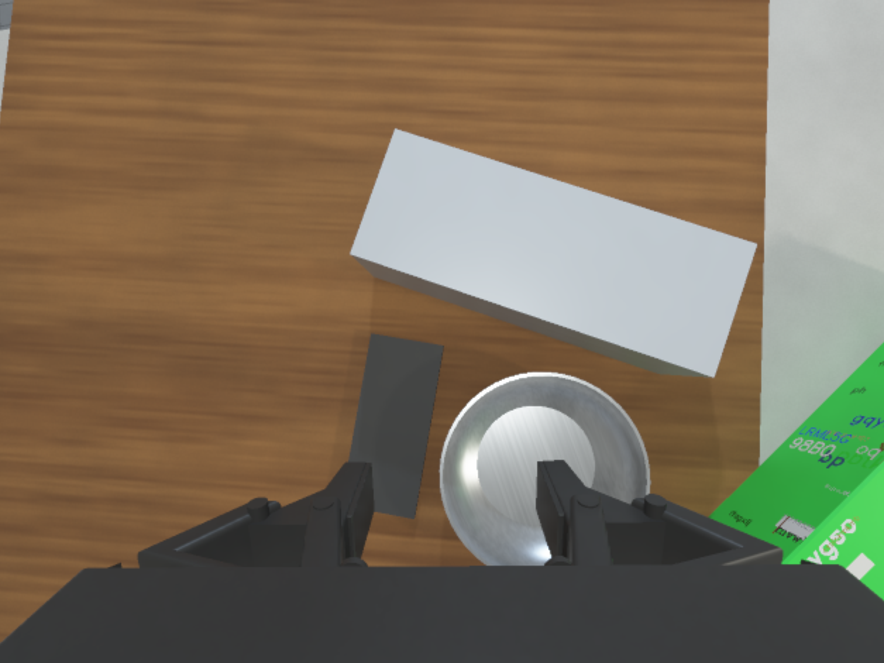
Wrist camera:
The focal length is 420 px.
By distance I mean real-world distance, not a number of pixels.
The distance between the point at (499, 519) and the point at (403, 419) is 2.3 inches.
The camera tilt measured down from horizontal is 85 deg.
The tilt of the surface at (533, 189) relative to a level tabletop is 0 deg.
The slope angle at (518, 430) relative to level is 0 deg.
